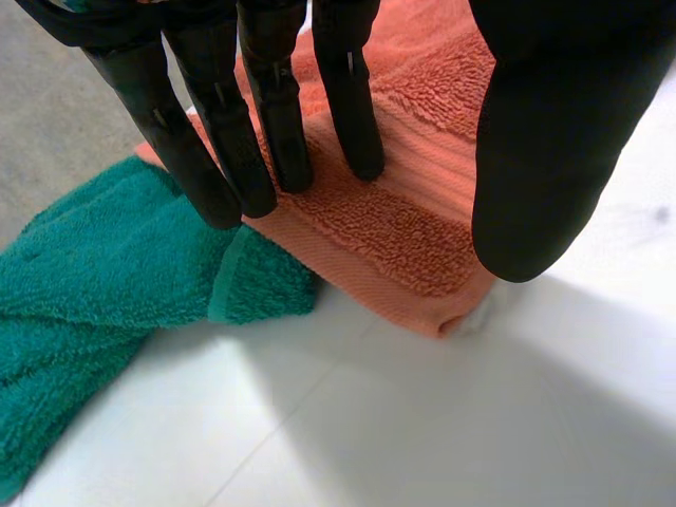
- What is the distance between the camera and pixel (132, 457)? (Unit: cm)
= 16.1
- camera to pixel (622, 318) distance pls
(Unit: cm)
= 10.5
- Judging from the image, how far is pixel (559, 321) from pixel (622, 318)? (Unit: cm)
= 1.5
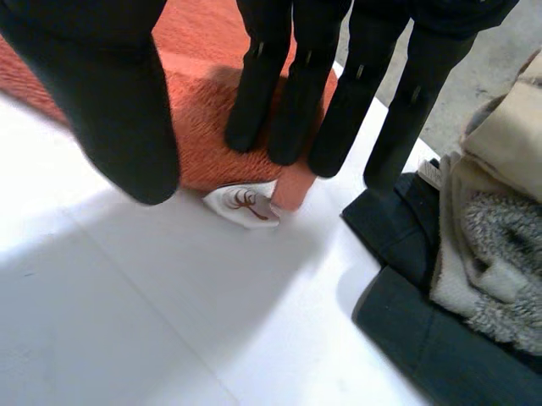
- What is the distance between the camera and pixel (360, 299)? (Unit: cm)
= 18.2
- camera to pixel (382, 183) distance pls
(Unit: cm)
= 12.2
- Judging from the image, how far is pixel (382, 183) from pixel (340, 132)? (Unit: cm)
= 2.5
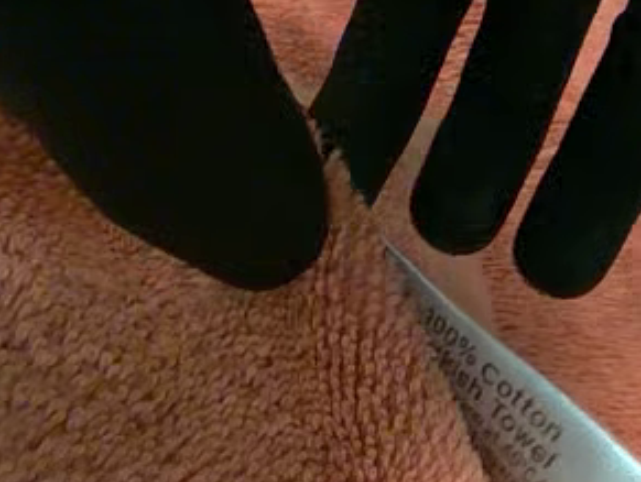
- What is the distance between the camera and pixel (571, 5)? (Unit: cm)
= 12.6
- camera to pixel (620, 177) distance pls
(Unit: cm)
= 12.4
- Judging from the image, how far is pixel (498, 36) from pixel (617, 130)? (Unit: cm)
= 2.2
